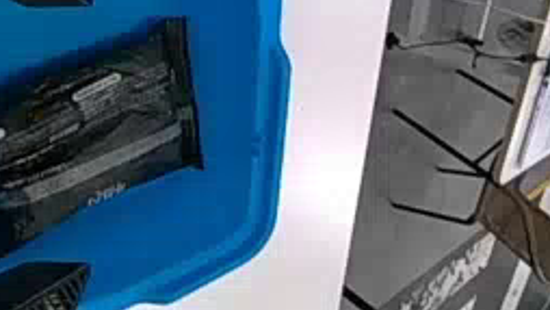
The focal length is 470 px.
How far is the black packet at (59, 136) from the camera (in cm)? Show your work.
Actual size ≈ 7.2 cm
Edge pixels: (40, 69), (81, 208)
Apparent size = √((81 - 40)² + (208 - 69)²) = 145 px
Depth = focal length · actual size / apparent size = 470 · 7.2 / 145 = 23.3 cm
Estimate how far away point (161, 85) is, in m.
0.248
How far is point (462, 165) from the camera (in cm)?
263.1
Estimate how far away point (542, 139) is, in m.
0.982
